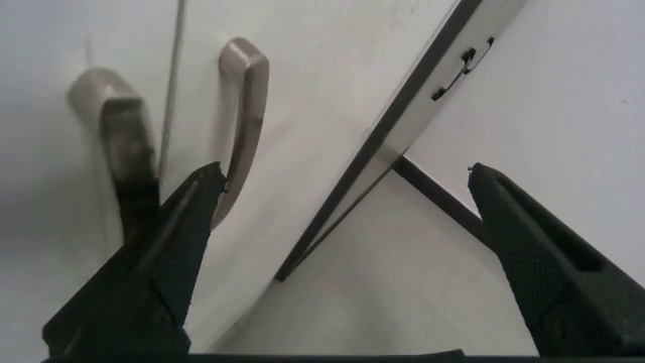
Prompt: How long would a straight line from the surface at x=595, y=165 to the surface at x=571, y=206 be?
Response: Approximately 12.8 centimeters.

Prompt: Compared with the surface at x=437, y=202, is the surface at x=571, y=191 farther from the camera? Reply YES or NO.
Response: NO.

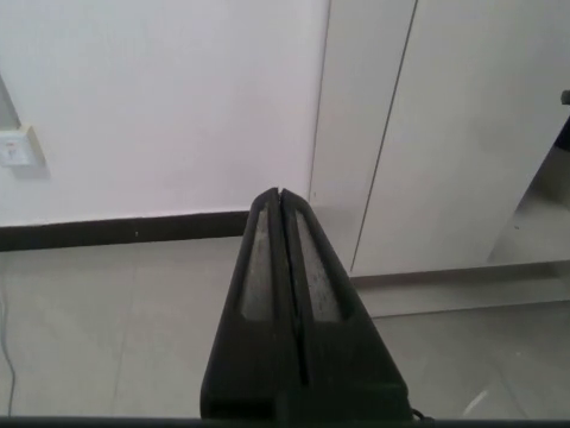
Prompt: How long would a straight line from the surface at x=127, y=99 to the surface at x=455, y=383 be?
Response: Approximately 67.7 centimeters.

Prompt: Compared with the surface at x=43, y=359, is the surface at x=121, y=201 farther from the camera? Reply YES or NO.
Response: YES.

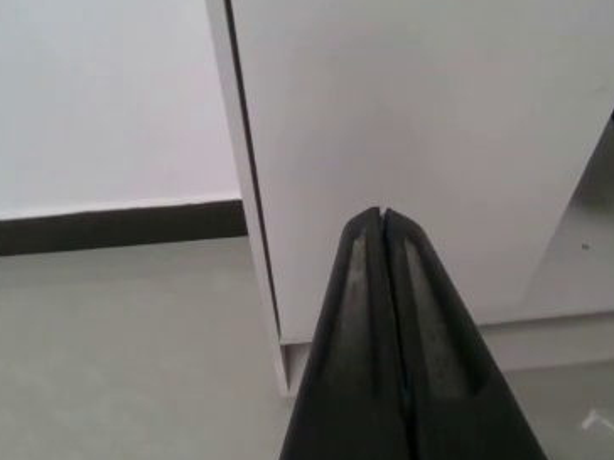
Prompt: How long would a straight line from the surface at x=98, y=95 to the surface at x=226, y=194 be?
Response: Approximately 16.8 centimeters.

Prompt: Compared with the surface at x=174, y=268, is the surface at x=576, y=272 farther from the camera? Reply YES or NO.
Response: NO.

